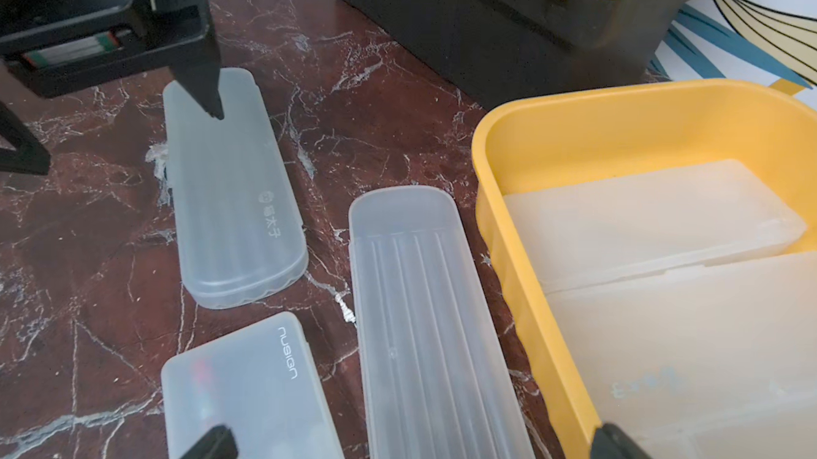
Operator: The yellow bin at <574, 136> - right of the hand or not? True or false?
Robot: true
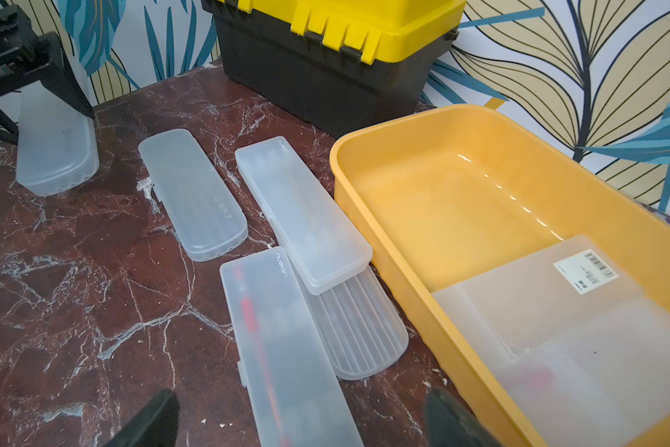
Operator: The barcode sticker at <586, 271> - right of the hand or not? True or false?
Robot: true
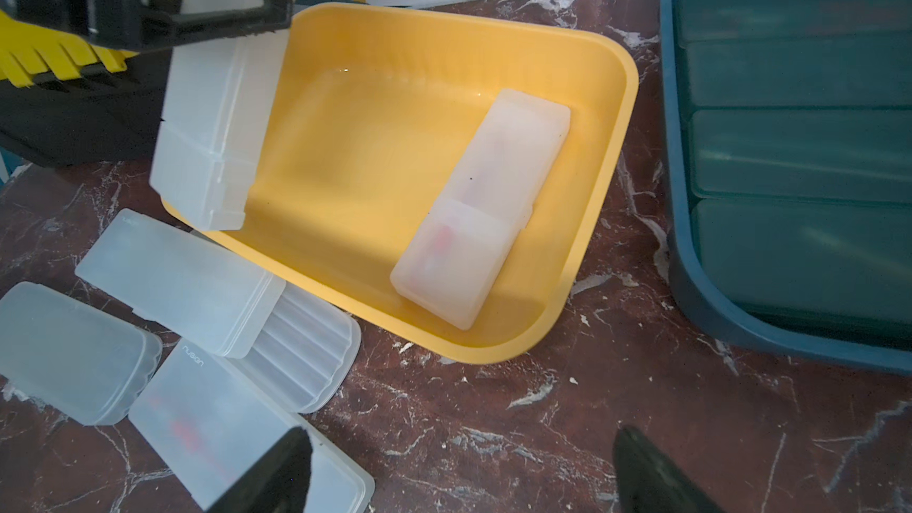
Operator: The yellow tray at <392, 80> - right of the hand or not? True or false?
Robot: false
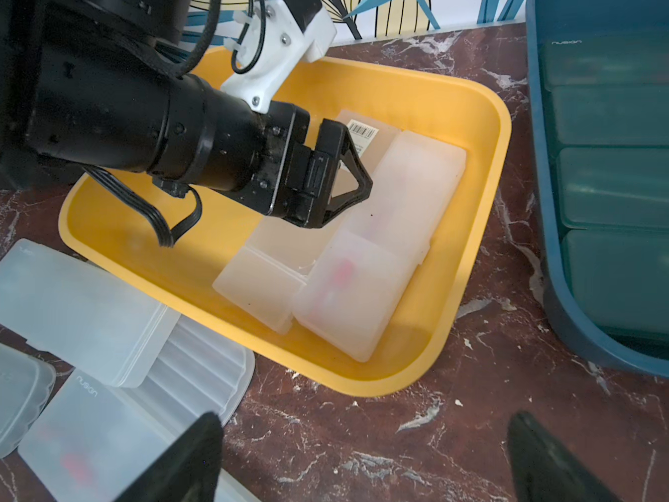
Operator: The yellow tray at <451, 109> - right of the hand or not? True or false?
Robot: true
